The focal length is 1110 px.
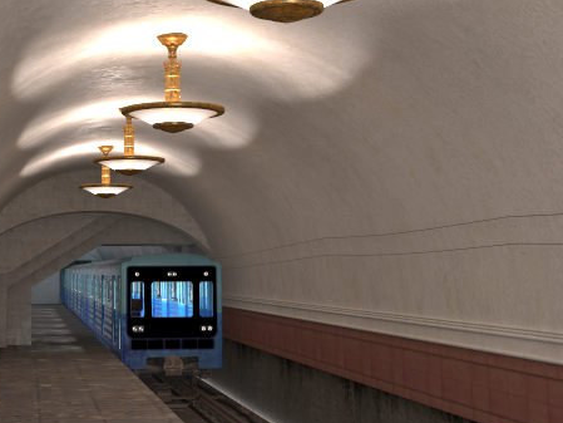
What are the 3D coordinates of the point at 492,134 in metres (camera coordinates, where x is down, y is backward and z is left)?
(-0.63, -9.30, -1.70)

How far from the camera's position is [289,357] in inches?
735

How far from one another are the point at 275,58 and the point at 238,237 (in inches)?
417

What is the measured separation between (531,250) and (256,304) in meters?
11.9

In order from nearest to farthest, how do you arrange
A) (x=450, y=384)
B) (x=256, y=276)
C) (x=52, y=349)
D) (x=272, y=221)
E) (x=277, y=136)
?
(x=450, y=384) < (x=277, y=136) < (x=272, y=221) < (x=256, y=276) < (x=52, y=349)

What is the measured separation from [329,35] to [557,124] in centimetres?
233

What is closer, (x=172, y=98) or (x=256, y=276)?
(x=172, y=98)

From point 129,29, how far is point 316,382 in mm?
8577

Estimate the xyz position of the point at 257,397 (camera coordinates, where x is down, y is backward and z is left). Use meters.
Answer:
(3.52, -21.69, 0.48)

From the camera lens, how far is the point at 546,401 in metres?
9.67

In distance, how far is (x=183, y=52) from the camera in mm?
11532

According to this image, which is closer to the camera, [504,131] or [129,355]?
[504,131]

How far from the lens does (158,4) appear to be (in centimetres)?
933

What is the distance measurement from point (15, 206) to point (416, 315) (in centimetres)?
1388

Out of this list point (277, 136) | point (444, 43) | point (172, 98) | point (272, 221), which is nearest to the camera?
point (444, 43)

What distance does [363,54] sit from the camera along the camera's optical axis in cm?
985

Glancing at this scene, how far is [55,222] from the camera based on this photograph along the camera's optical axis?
2536cm

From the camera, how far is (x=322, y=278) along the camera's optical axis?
16.3m

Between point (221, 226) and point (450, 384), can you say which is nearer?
point (450, 384)

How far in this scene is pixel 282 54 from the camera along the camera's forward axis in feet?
35.7

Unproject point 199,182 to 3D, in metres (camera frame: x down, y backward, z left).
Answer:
(-0.54, -21.06, 1.54)

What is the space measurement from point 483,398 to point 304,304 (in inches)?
267

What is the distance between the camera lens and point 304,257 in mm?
17155
